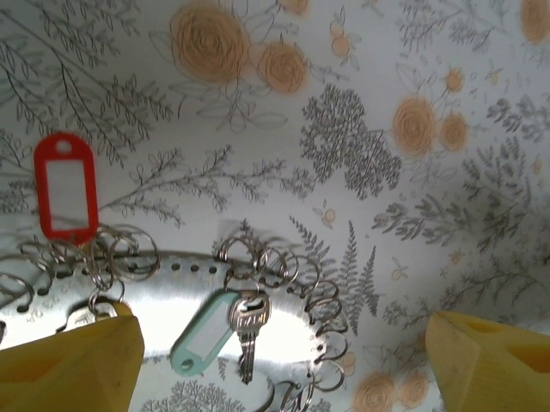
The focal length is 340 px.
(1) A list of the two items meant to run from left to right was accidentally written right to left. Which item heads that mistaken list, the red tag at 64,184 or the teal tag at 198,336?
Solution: The teal tag.
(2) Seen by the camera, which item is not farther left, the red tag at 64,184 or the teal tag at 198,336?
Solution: The teal tag.
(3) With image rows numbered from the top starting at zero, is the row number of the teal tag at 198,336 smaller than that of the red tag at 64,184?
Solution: No.
